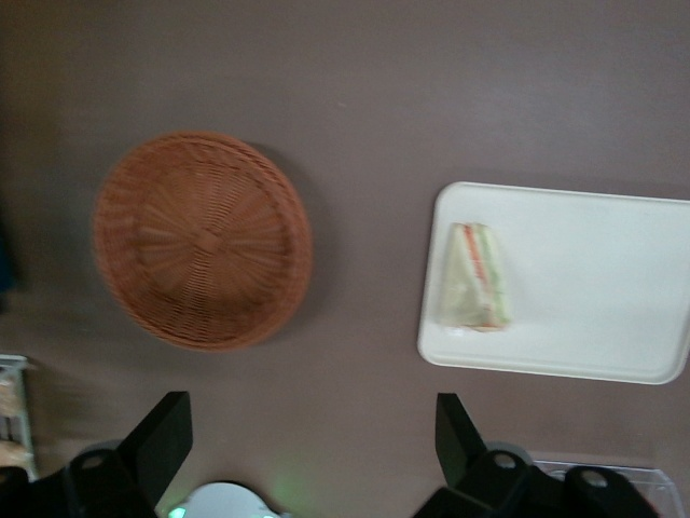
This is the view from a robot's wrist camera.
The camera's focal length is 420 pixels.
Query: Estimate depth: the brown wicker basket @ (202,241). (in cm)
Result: roughly 58.8 centimetres
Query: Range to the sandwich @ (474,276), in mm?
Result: roughly 544 millimetres
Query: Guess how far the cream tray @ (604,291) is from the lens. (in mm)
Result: roughly 582 millimetres
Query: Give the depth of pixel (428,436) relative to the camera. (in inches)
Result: roughly 25.9 inches
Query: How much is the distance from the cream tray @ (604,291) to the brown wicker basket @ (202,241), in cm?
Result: roughly 56.9 centimetres
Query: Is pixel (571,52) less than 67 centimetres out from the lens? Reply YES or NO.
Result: YES
